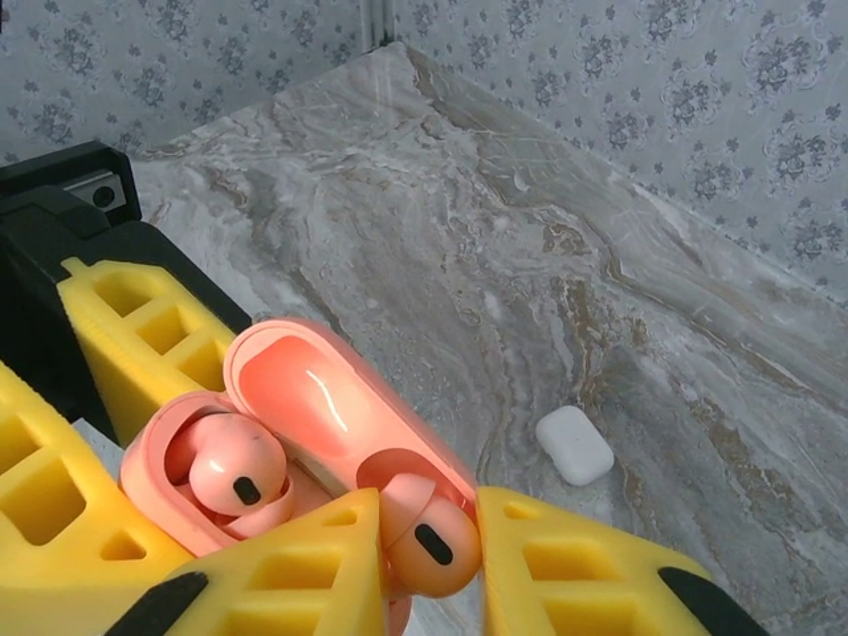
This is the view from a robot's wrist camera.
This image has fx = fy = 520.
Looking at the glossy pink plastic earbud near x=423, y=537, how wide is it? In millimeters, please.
19 millimeters.
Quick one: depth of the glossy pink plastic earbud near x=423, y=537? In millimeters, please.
81 millimeters.
